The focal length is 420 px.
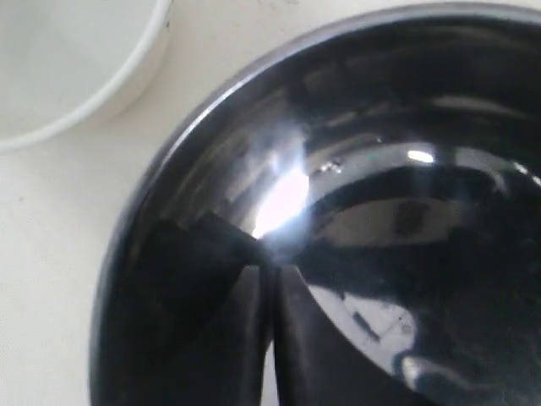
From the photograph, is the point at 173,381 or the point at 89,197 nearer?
the point at 173,381

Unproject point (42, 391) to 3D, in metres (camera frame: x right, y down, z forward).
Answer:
(-0.089, 0.081, 0.165)

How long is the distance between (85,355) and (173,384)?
122 millimetres

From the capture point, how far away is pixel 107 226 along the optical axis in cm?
17.3

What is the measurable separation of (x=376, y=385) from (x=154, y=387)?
0.110ft

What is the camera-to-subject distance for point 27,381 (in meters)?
0.167

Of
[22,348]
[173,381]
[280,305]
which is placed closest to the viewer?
[173,381]

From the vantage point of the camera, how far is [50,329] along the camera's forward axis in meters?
0.169

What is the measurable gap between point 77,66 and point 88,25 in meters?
0.020

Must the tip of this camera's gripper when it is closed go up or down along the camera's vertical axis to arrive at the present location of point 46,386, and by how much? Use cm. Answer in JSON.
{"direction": "down", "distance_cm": 4.7}

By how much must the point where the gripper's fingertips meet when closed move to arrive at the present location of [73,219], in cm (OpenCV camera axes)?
(-8.1, -1.8, 5.5)

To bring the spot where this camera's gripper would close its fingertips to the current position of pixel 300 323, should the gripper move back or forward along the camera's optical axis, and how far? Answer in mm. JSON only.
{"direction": "back", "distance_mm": 35}

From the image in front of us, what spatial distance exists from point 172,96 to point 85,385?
0.120 meters

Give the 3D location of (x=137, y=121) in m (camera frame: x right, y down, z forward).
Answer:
(-0.057, -0.028, 0.179)

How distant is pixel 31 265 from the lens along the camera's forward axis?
17.4cm

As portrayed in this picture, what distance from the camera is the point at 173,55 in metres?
0.182

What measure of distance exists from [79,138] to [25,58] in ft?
0.157

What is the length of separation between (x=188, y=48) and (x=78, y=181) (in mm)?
74

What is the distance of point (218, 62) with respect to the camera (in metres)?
0.179

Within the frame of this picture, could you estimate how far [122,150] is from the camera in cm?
17.7

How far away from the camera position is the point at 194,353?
7.4cm

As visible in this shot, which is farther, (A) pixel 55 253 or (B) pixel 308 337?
(A) pixel 55 253

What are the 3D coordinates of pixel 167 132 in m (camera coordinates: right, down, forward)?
(-0.043, -0.023, 0.176)

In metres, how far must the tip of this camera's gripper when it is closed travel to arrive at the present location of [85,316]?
0.089

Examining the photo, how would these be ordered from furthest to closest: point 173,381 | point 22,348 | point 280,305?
point 22,348
point 280,305
point 173,381

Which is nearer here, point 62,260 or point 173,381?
point 173,381

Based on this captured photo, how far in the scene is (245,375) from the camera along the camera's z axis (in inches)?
2.62
